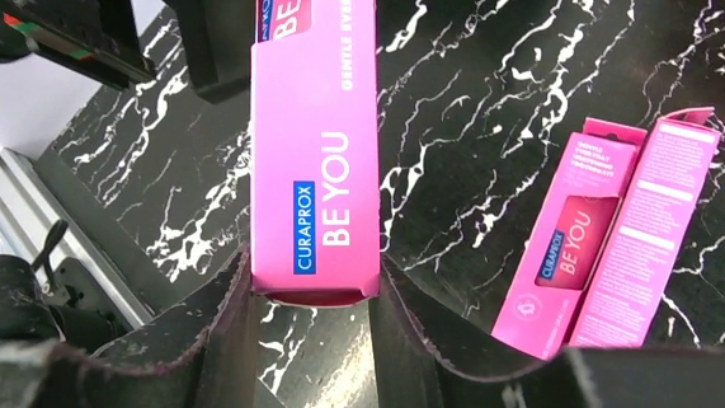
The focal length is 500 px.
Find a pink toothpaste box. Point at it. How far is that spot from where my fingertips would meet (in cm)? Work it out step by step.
Where the fingertips would meet: pixel (317, 263), depth ~ 14.9 cm
Pink toothpaste box: pixel (314, 109), depth ~ 12.4 cm
Ahead = object depth - fingertip depth = 12.4 - 14.9 = -2.5 cm
Right of the fingertips ~ -0.1 cm
Down from the fingertips ~ -4.1 cm
Total distance = sqrt(ahead**2 + right**2 + down**2) = sqrt((-2.5)**2 + (-0.1)**2 + (-4.1)**2) = 4.8 cm
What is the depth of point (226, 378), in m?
0.083
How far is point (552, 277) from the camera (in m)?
0.294
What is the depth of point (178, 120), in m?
0.501
